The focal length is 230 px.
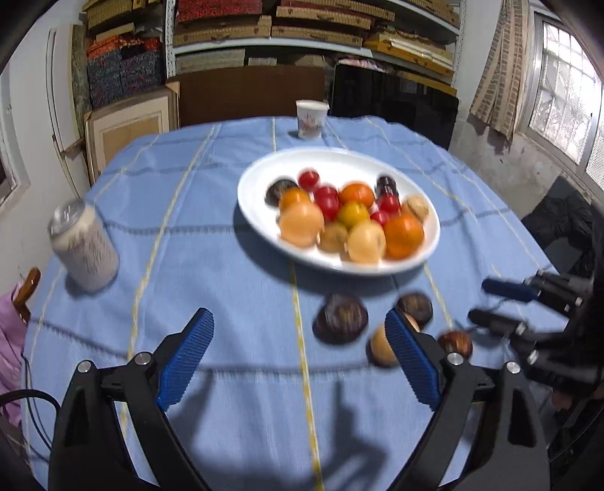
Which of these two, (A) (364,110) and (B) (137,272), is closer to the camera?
(B) (137,272)

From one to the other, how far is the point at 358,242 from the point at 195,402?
192 mm

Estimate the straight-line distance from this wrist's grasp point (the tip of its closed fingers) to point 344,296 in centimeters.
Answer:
7.2

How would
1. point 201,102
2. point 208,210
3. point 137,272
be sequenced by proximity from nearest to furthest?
point 137,272
point 208,210
point 201,102

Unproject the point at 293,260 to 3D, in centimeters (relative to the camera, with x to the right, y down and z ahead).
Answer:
(-0.6, 1.1, 23.8)

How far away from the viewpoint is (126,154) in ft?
1.324

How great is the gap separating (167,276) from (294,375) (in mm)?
156

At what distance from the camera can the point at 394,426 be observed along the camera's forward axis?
0.423 feet

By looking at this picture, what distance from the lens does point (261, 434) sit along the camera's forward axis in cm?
12.3

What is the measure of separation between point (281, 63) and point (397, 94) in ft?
2.358

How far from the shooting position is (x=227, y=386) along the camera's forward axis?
0.479 feet

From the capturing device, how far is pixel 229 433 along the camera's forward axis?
0.120 metres

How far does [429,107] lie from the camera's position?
1.166 m

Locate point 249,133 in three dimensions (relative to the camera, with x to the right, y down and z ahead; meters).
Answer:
(-0.116, -0.274, 0.495)

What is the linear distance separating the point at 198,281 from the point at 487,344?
0.313 metres

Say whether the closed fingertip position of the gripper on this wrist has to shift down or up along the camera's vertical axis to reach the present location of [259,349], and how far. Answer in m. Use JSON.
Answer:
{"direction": "down", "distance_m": 0.045}

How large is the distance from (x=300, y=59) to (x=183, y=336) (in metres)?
1.484

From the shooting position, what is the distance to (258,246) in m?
0.250

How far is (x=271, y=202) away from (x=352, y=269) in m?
0.141

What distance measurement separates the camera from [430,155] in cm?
49.6

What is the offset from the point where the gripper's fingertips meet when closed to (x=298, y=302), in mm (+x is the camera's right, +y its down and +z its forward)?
(0, 13, 76)

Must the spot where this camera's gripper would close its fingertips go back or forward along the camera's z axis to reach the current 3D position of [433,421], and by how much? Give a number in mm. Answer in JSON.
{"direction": "back", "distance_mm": 88}

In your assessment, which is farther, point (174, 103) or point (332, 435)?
point (174, 103)

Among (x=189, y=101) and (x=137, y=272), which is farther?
(x=189, y=101)

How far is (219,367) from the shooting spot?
15.6 cm

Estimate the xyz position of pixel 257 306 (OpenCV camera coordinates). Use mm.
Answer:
(-36, 50, 199)

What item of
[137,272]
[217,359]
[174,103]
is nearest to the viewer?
[217,359]
